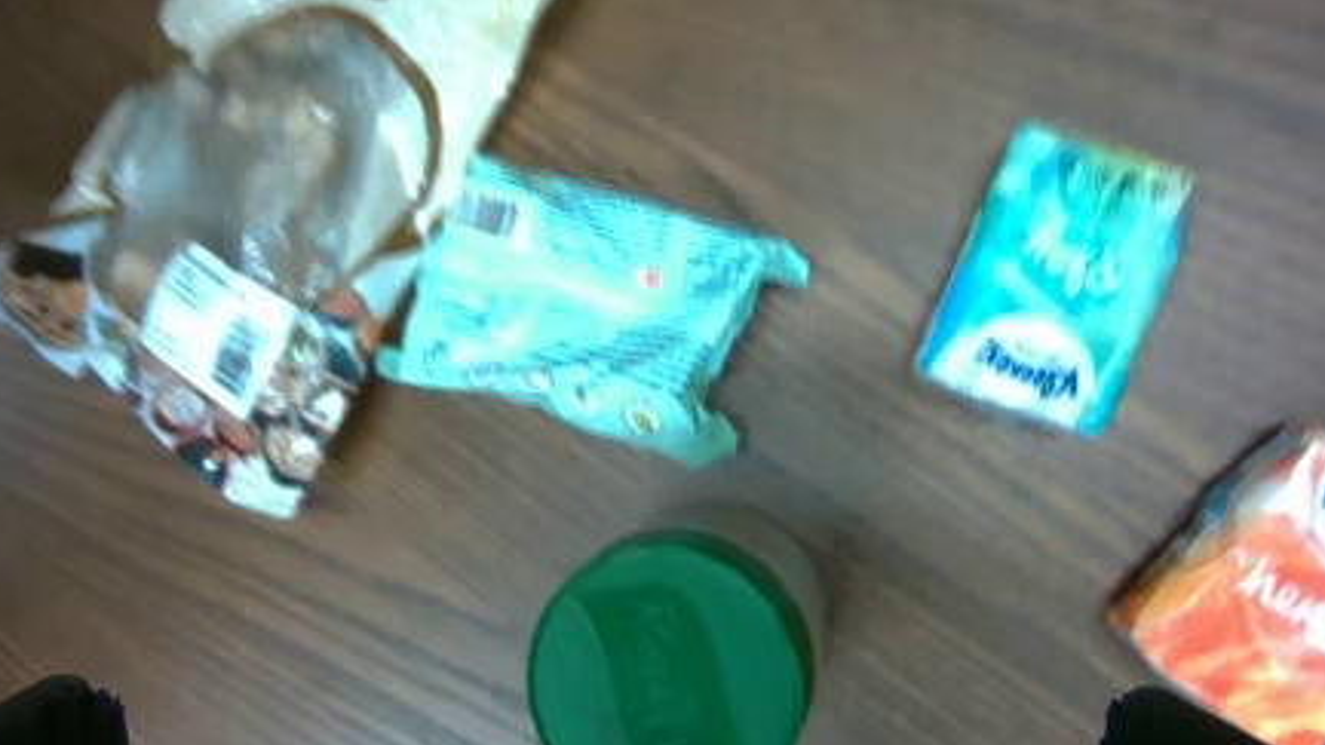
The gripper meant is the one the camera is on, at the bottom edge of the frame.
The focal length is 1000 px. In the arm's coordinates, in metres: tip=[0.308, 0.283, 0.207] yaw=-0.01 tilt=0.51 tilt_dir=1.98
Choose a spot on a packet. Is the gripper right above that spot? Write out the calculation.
Packet: at (1283, 605)
Spot straight below the gripper: (787, 507)
Error right in the picture ≈ 0.127 m
Error up in the picture ≈ -0.019 m
Picture right, in the arm's axes = (cos(yaw), sin(yaw)) = (cos(-0.01), sin(-0.01)) = (1.000, -0.010)
Picture up, in the arm's axes = (-sin(yaw), cos(yaw)) = (0.010, 1.000)
Move = error right · picture right + error up · picture up = 0.127 · (1.000, -0.010) + (-0.019) · (0.010, 1.000) = (0.127, -0.020) m
New position = tip + move = (0.308, 0.283) + (0.127, -0.020) = (0.435, 0.263) m
Distance to move = √(0.127² + (-0.020)²) = 0.129 m
Lined up (within 0.02 m)? 0.129 ≥ 0.02, so no
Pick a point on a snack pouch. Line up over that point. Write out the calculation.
Snack pouch: at (581, 317)
Spot straight below the gripper: (787, 507)
Error right in the picture ≈ -0.060 m
Error up in the picture ≈ 0.057 m
Picture right, in the arm's axes = (cos(yaw), sin(yaw)) = (cos(-0.01), sin(-0.01)) = (1.000, -0.010)
Picture up, in the arm's axes = (-sin(yaw), cos(yaw)) = (0.010, 1.000)
Move = error right · picture right + error up · picture up = -0.060 · (1.000, -0.010) + 0.057 · (0.010, 1.000) = (-0.059, 0.058) m
New position = tip + move = (0.308, 0.283) + (-0.059, 0.058) = (0.249, 0.341) m
Distance to move = √((-0.059)² + 0.058²) = 0.083 m
Lined up already (within 0.02 m)? 0.083 ≥ 0.02, so no
